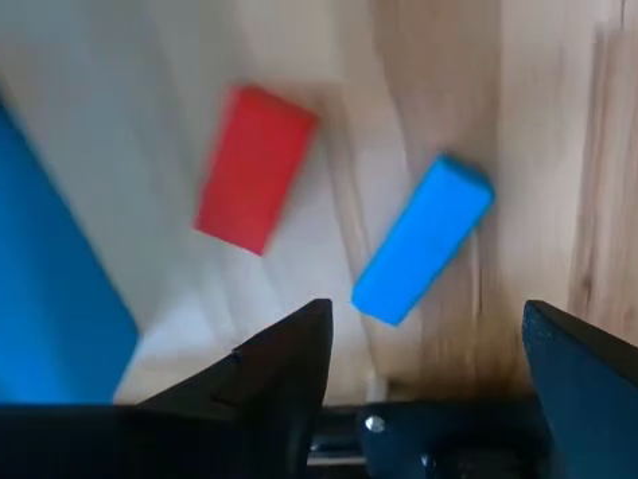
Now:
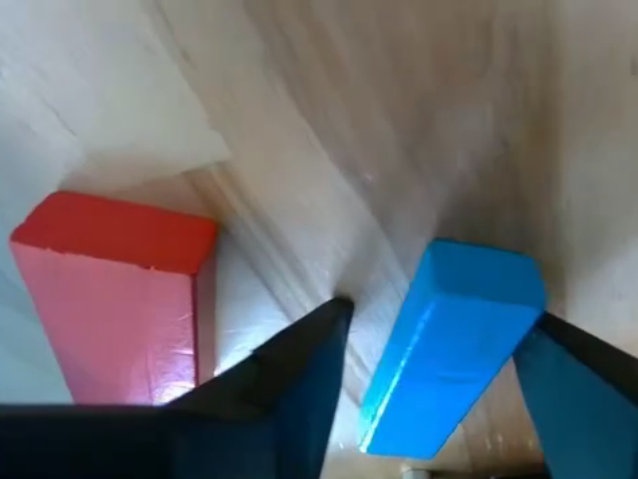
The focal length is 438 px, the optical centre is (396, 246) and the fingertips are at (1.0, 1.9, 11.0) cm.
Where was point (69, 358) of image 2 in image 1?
[216, 180]
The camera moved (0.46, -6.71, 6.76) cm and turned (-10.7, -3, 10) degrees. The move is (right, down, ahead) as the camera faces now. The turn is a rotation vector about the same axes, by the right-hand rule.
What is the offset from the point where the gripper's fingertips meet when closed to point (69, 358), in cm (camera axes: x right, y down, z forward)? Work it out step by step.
In image 1: (216, 180)
Lens distortion: small
Without the rotation = (216, 180) rotated by (10.7, 3, -10) degrees = (220, 127)
Disparity in y = 127 - 358 = -231 px
Pixels from centre = 127 - 246 = -119 px
Depth = (focal length * move down - pixels from centre * move ahead) / disparity = (438 * (-6.71) - (-119) * 6.76) / (-231) = (-2938.98 - (-804.44)) / (-231) = -2134.54 / (-231) = 9.2 cm
Right of the camera = (x - centre x) * depth / focal length = (69 - 396) * 9.2 / 438 = -6.9 cm
Down from the camera = (y - centre y) * depth / focal length = (358 - 246) * 9.2 / 438 = 2.4 cm
From the fingertips = (right, down, depth) - fingertips = (-6.9, 2.4, 9.2) - (1.0, 1.9, 11.0) = (-7.9, 0.5, -1.8) cm
Between the fingers? no
